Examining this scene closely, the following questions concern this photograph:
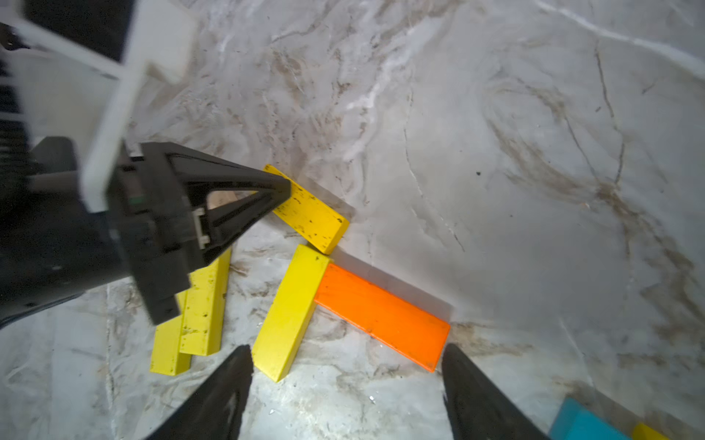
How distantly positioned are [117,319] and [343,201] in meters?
0.26

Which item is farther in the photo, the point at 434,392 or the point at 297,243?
the point at 297,243

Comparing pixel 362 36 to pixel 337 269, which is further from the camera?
pixel 362 36

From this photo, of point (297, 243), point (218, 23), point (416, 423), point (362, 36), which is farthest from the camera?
point (218, 23)

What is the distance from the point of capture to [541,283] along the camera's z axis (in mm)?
155

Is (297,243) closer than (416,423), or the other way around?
(416,423)

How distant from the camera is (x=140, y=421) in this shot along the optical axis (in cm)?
21.7

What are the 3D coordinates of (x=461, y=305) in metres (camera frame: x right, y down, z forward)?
(0.076, 0.055, 0.165)

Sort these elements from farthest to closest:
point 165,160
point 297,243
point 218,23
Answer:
1. point 218,23
2. point 297,243
3. point 165,160

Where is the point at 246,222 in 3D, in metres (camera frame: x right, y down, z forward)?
(-0.073, 0.003, 0.180)

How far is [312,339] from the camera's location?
18.9cm

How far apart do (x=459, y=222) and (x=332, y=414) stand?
0.15 metres

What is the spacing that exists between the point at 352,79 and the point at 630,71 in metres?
0.20

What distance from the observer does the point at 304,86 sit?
24.3cm

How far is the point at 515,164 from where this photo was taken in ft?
0.57

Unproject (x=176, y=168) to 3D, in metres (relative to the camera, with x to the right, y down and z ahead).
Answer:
(-0.090, -0.024, 0.130)

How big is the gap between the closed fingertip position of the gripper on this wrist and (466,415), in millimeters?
42

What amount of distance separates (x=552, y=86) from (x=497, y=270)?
0.429 feet

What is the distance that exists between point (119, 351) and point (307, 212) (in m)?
0.23

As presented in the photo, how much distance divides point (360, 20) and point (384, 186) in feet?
0.53

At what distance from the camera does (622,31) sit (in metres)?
0.17

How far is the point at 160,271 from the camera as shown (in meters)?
0.11

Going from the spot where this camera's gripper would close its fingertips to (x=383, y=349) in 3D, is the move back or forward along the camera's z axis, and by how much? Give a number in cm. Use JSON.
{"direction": "forward", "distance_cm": 7.8}

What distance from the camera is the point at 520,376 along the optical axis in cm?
14.8

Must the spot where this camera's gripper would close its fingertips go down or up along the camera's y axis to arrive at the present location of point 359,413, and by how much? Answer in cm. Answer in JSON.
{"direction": "down", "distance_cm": 7.4}

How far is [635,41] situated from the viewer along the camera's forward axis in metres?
0.17

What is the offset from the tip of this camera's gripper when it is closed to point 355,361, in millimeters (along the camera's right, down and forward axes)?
(6, 45, 81)
